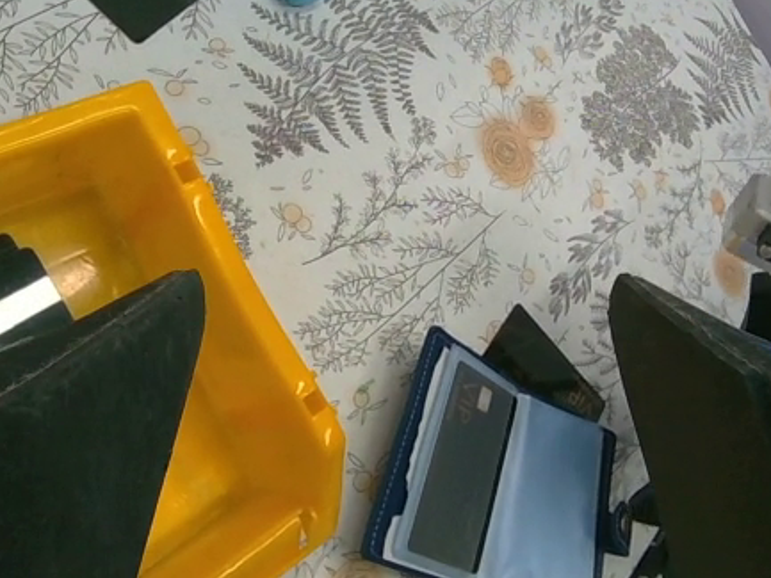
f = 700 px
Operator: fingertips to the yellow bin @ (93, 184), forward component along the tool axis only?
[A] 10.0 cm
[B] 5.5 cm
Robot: [A] 10.0 cm
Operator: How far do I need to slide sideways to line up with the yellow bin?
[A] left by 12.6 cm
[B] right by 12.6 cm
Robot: [A] left by 12.6 cm
